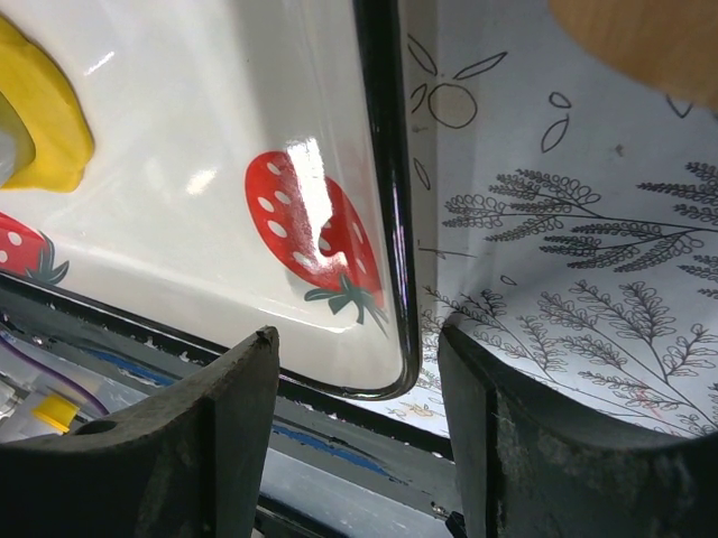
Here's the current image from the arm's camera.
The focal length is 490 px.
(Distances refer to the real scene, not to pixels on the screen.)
Distance of the spot at pixel column 247, row 397 relative to the spot at pixel column 416, row 84?
I get 2.9in.

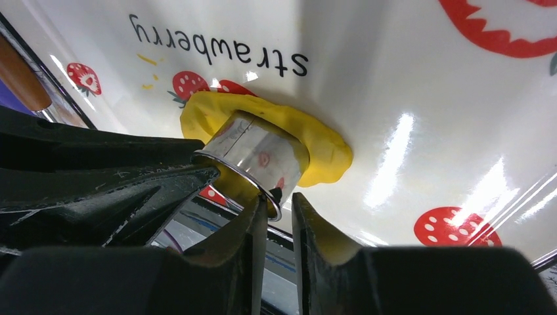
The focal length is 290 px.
Distance of the spot at pixel column 350, row 235 relative to the spot at pixel column 94, row 123?
I get 11.2in.

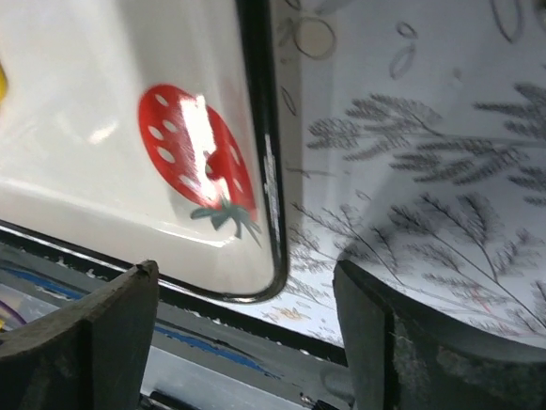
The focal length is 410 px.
Distance of the spot at pixel column 382, row 379 relative to the spot at pixel column 279, row 78?
I get 3.0in.

